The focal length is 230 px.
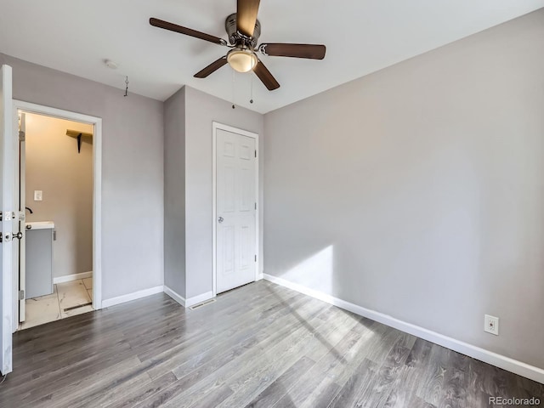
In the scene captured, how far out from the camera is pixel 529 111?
5.16 feet

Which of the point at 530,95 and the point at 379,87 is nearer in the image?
the point at 530,95

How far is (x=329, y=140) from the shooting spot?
8.75 feet

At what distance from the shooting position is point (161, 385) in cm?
154

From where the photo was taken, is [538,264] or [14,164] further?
[14,164]

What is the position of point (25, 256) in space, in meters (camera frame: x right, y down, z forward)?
(-2.92, 0.62, 2.73)

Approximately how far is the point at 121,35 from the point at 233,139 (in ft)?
4.87

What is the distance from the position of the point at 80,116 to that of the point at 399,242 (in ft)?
11.3

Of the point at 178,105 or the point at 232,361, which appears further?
the point at 178,105

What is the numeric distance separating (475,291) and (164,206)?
10.7 ft

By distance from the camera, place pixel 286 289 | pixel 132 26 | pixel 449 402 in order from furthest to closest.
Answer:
pixel 286 289
pixel 132 26
pixel 449 402

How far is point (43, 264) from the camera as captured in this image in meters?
2.83

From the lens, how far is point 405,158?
2111mm

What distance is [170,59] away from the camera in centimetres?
210

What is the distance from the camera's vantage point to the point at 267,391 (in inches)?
59.1

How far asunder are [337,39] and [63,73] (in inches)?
104

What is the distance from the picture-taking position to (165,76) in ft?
7.82

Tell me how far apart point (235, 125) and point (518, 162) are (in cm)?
275

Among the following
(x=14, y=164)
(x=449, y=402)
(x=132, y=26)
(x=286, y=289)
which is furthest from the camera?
(x=286, y=289)

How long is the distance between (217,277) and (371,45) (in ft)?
9.42

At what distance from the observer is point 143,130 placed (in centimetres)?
284

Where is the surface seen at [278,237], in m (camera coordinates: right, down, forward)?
(0.09, 0.47, 3.25)

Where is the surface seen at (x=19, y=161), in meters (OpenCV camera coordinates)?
(-2.51, -0.43, 2.29)
